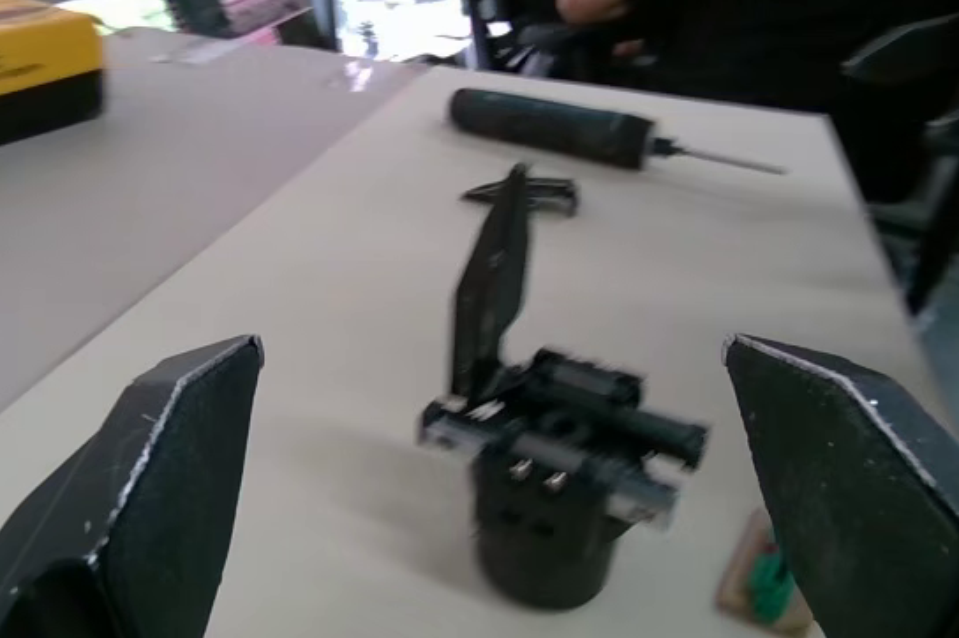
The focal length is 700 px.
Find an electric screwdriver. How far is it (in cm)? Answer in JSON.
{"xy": [619, 140], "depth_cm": 52.6}
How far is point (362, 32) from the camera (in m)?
1.265
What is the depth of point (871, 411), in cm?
7.0
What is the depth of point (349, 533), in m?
0.247
